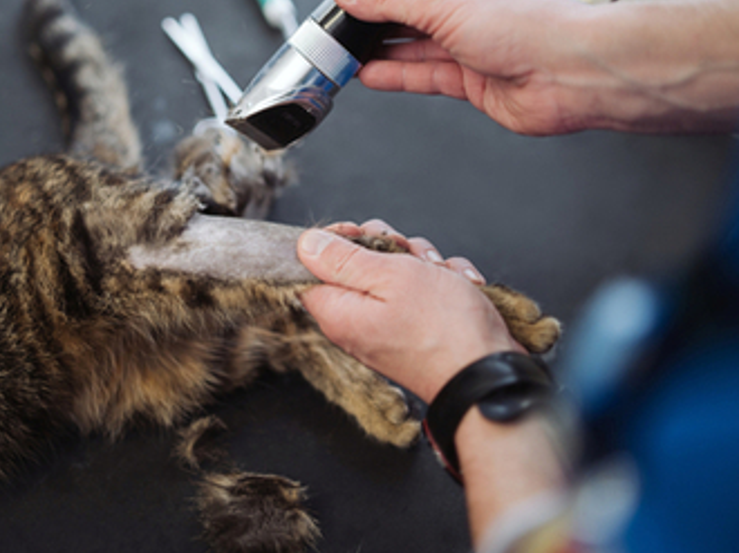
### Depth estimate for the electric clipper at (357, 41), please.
approximately 17.5 inches

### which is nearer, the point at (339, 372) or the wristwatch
the wristwatch

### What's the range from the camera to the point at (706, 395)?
approximately 8.9 inches

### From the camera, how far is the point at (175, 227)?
approximately 18.6 inches

